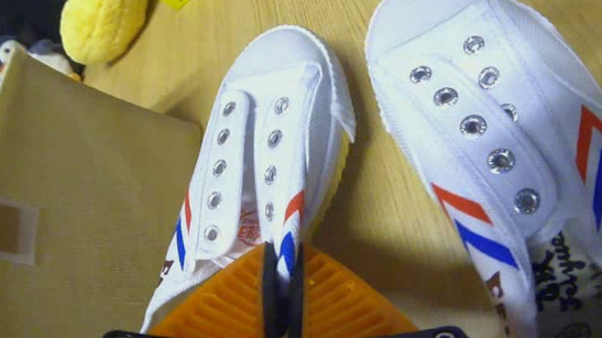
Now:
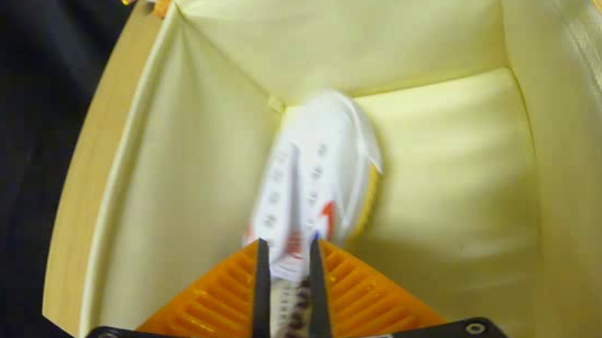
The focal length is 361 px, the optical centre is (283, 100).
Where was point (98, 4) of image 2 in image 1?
hidden
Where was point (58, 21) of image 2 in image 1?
hidden
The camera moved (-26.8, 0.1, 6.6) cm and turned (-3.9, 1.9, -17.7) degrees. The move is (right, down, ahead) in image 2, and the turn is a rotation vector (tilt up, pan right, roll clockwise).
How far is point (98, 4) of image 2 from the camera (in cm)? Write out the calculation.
In image 1: hidden, so can't triangulate
Depth by eye: about 90.5 cm
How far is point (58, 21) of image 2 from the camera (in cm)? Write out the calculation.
In image 1: hidden, so can't triangulate
Depth by eye: about 84.8 cm
